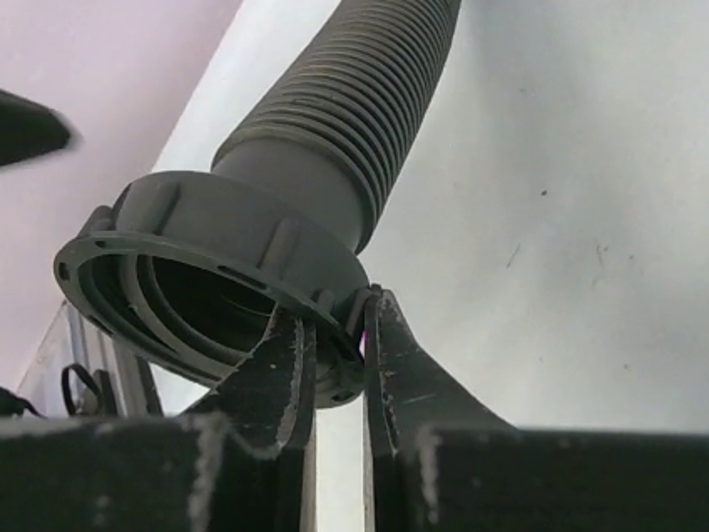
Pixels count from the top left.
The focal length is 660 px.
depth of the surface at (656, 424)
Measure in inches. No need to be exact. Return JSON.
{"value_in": 8}
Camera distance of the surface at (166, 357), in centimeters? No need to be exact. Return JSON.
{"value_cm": 17}
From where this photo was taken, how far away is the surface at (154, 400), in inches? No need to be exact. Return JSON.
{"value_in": 19}
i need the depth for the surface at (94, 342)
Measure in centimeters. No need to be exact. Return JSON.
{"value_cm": 62}
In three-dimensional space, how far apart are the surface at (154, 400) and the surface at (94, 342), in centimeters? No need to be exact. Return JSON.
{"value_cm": 16}
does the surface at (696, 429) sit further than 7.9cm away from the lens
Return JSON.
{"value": true}
